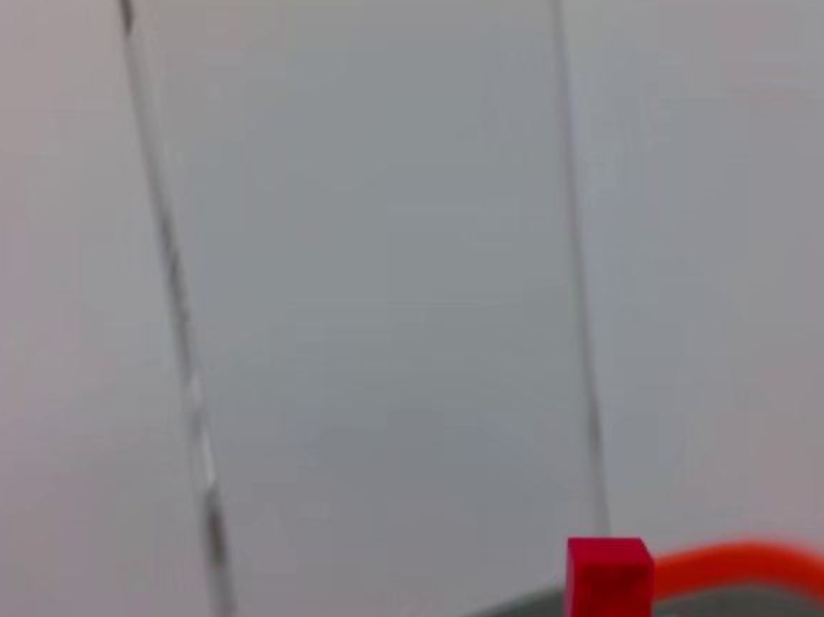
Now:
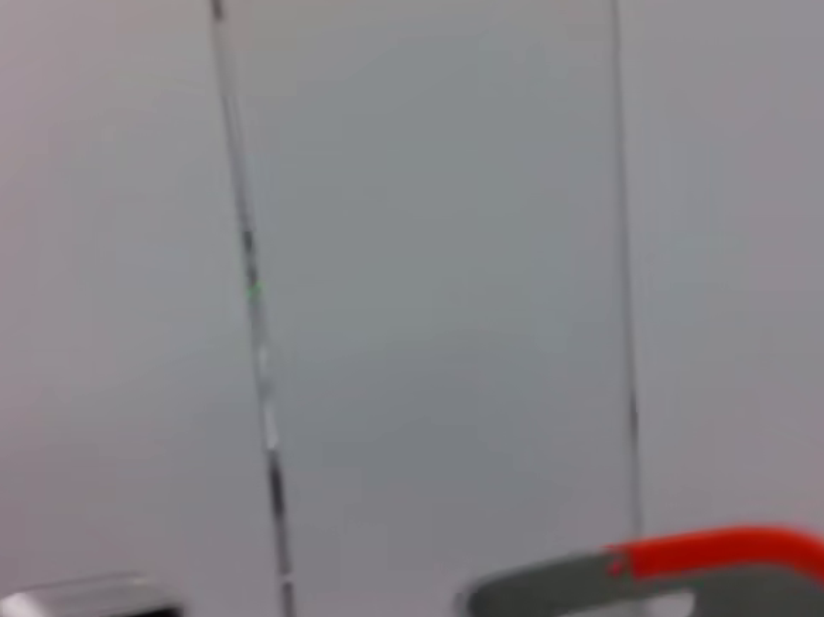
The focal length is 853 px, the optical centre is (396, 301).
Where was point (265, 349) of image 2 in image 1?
[195, 381]
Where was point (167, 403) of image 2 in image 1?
[85, 446]
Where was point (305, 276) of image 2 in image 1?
[239, 298]
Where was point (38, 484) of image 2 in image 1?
out of view
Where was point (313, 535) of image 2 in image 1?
[256, 586]
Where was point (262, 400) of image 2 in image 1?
[194, 438]
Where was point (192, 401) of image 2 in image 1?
[115, 443]
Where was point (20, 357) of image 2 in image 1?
out of view
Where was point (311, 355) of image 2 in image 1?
[248, 385]
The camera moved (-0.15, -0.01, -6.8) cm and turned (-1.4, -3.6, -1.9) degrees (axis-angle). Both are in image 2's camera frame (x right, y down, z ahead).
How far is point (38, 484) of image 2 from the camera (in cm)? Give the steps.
In image 1: out of view, so can't triangulate
Depth ~ 77.5 cm
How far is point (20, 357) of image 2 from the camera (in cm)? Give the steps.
In image 1: out of view, so can't triangulate
Depth ~ 75.7 cm
